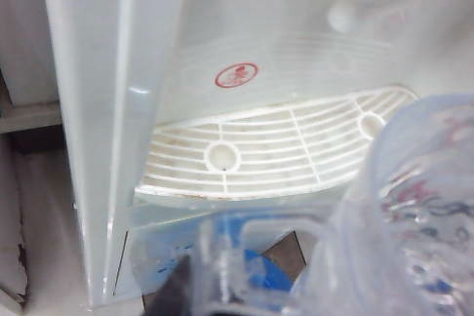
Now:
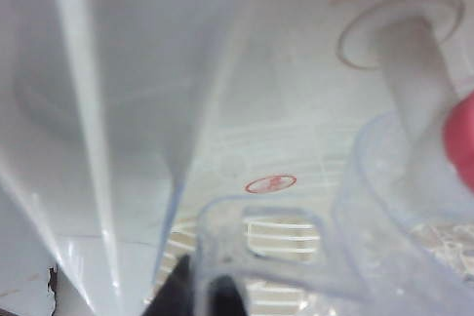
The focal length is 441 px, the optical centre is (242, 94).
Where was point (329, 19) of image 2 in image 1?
out of view
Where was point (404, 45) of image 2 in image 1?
out of view
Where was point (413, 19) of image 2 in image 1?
out of view
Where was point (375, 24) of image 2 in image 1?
out of view
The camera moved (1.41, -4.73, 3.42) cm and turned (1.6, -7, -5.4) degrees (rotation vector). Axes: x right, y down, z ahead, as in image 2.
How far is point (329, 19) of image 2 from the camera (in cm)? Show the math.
Same point in image 1: out of view, so can't triangulate
Depth ≈ 11.3 cm
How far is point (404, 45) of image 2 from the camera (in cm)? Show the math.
Same point in image 1: out of view, so can't triangulate
Depth ≈ 11.3 cm
